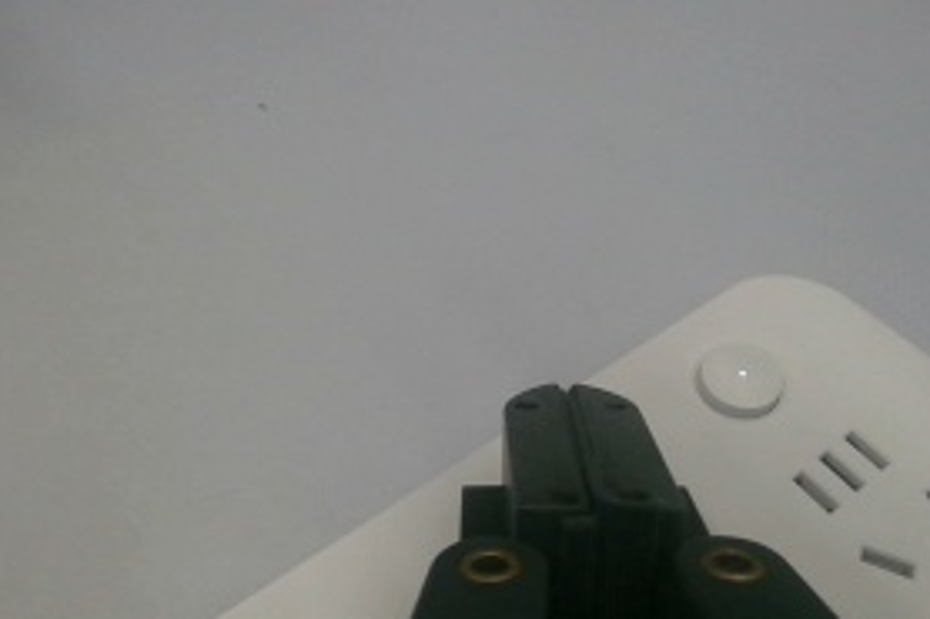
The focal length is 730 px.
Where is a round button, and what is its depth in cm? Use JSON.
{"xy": [744, 376], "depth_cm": 12.5}
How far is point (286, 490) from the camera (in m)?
0.153
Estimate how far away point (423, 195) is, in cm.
20.3
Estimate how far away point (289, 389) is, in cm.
16.7
